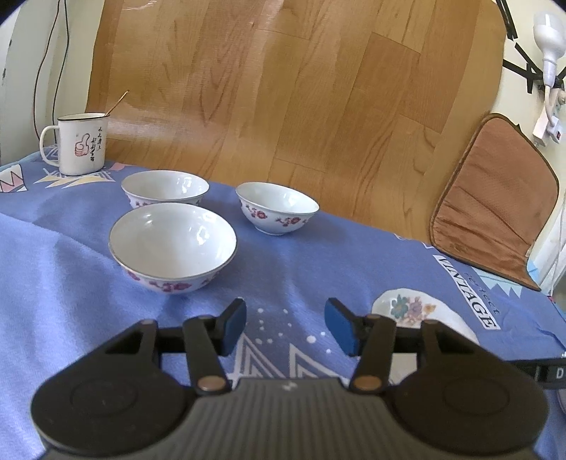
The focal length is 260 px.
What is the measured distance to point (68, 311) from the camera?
0.120 meters

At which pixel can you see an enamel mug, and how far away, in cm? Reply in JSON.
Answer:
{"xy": [80, 143], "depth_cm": 26.4}

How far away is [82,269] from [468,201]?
58.4 cm

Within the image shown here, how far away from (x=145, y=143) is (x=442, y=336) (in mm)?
479

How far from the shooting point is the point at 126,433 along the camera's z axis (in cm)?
3.6

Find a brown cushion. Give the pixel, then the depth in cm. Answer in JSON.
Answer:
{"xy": [495, 198], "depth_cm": 41.7}

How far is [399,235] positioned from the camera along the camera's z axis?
435 mm

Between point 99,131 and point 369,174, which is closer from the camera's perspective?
point 99,131

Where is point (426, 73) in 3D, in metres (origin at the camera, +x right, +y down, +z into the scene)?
(0.228, -0.282, 0.330)

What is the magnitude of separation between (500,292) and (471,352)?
1.284 feet

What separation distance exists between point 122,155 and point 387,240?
1.508ft

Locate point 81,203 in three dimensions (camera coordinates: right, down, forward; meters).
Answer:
(-0.227, -0.043, 0.219)

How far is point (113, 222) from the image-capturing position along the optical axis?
0.705 feet

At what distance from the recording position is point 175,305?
6.44 inches

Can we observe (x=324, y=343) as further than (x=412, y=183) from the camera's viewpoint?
No

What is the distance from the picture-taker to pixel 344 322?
0.359 feet

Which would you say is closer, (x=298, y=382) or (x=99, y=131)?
(x=298, y=382)

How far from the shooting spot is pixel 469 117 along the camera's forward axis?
0.359m

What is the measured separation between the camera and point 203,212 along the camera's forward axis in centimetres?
20.2
